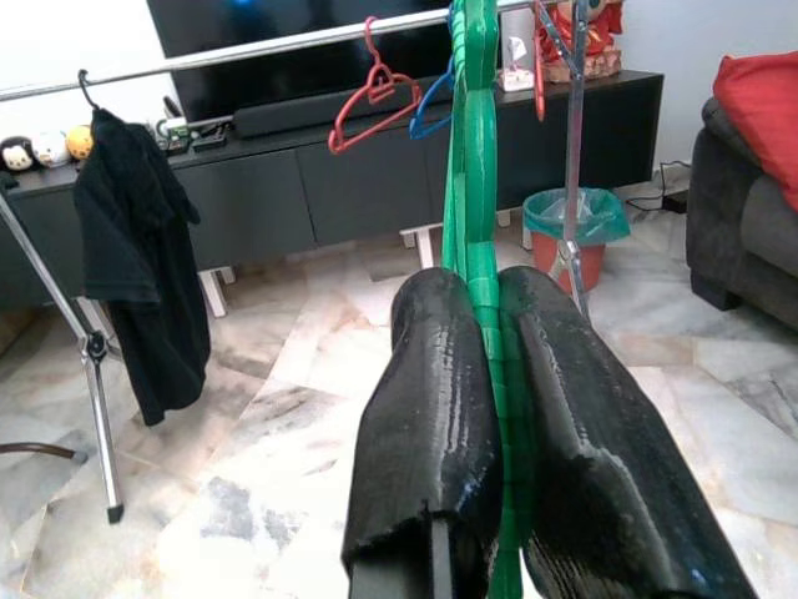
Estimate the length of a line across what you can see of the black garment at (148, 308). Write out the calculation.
Actual span ≈ 56.9 cm
Endpoints: (126, 124), (162, 419)
Apparent span = √((162 - 126)² + (419 - 124)²) = 297 px
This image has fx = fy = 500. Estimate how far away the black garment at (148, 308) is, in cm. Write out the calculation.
Distance = focal length · actual span / apparent span = 500 · 56.9 / 297 = 95.8 cm
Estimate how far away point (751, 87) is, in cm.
96.9
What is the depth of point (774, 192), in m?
1.007
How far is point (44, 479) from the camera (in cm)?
116.3
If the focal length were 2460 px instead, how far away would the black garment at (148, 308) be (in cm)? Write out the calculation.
Distance = focal length · actual span / apparent span = 2460 · 56.9 / 297 = 471.3 cm
